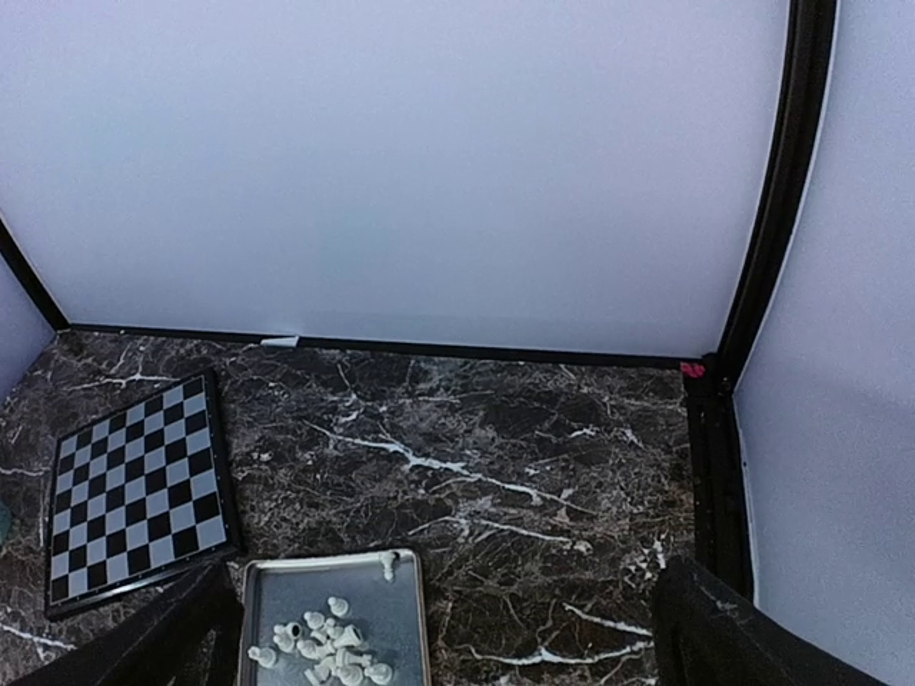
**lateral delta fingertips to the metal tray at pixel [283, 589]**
15.0 cm to the left, more or less.

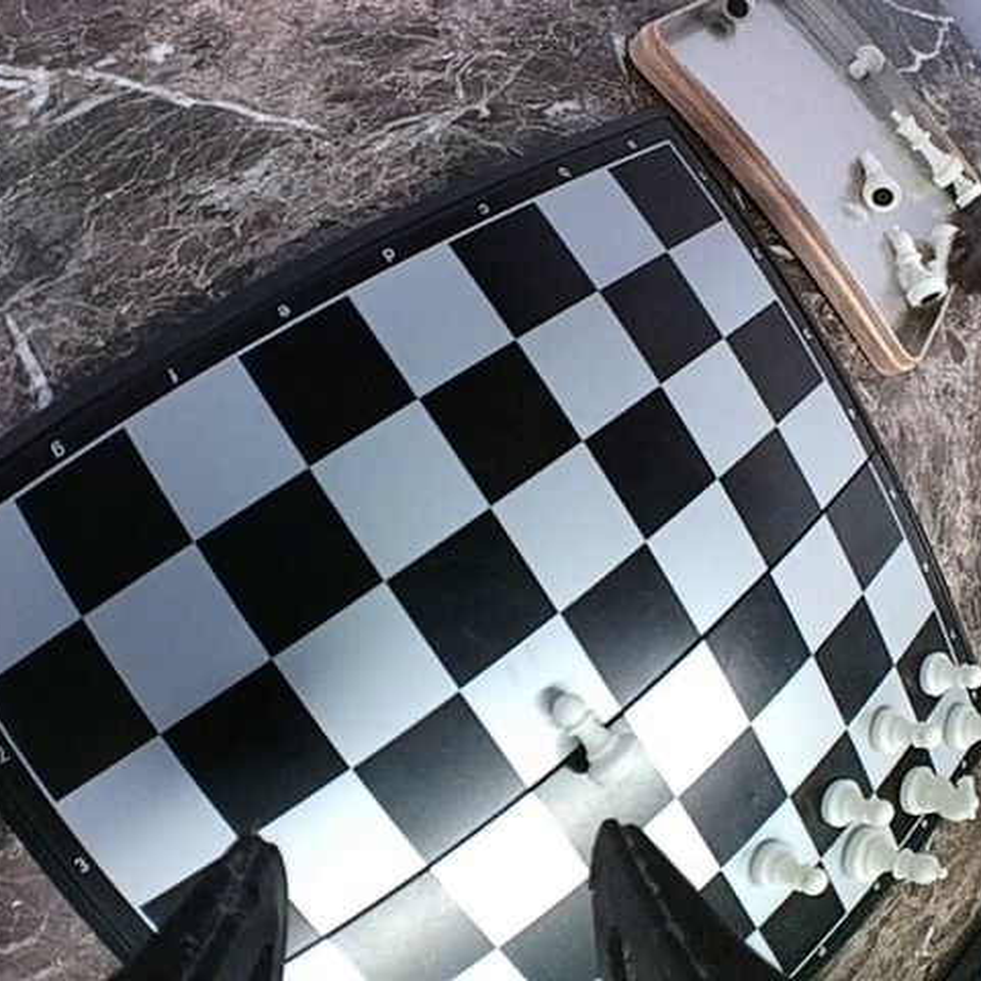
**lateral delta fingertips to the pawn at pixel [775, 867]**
10.1 cm to the right, more or less.

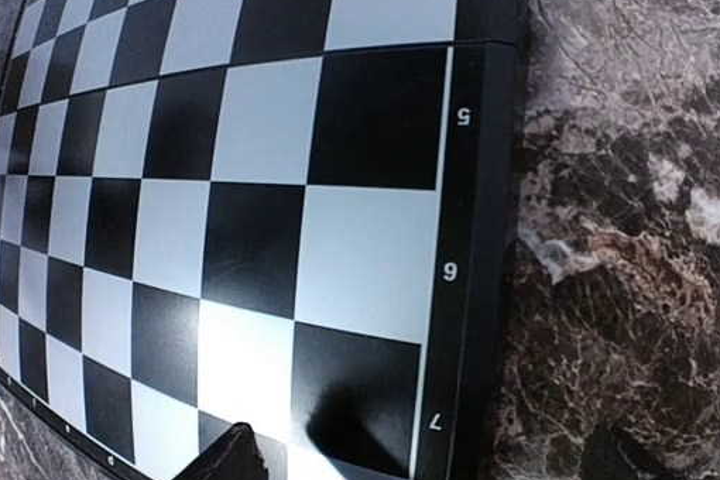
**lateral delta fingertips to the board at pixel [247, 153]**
4.5 cm to the left, more or less.

